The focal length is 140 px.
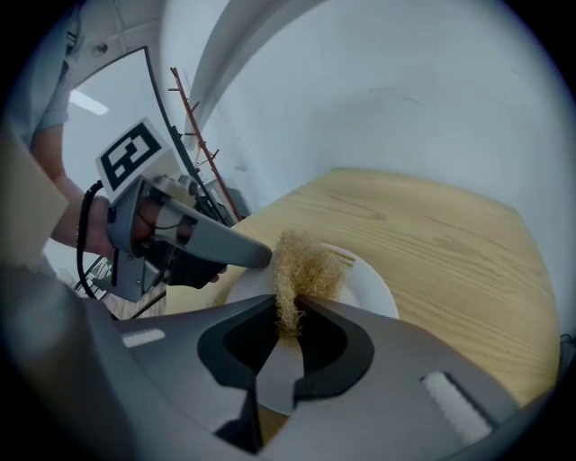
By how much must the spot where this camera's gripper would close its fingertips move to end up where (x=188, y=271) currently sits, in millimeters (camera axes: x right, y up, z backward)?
(-105, 5, -20)

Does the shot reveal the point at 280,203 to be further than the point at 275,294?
Yes

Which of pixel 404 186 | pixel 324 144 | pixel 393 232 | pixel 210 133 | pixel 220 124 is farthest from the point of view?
pixel 210 133

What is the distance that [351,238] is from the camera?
185mm

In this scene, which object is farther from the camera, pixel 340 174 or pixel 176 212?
pixel 340 174

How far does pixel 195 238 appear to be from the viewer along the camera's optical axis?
0.092 meters

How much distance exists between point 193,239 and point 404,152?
0.458 metres

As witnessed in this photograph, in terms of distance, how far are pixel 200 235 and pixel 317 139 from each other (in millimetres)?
505

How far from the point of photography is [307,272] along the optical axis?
0.114 metres

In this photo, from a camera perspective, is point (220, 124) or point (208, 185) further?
point (208, 185)

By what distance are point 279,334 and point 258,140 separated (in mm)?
828

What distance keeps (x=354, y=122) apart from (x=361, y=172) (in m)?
0.150

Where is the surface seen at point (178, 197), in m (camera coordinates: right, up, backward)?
(-0.094, 0.026, -0.095)

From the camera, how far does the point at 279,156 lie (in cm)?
63.6

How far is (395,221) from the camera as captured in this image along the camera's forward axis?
0.181 m

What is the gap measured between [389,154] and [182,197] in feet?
1.492

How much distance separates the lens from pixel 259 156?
0.749 meters

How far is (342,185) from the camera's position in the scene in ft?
1.072

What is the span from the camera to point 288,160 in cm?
60.9

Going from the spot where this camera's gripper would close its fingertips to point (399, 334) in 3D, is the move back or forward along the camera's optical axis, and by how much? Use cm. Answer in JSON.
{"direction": "back", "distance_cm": 6.4}

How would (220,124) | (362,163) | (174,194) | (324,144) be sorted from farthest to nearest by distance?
(220,124), (324,144), (362,163), (174,194)

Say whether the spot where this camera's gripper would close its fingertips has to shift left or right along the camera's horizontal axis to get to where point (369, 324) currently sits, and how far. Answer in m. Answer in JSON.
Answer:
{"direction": "right", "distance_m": 0.048}

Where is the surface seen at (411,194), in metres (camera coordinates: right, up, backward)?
(0.254, 0.071, -0.221)

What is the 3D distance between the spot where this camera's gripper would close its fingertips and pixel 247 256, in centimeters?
4.3

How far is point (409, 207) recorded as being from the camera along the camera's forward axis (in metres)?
0.195

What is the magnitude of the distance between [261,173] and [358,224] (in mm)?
790

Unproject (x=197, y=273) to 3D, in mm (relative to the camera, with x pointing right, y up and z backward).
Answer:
(-102, -50, -131)
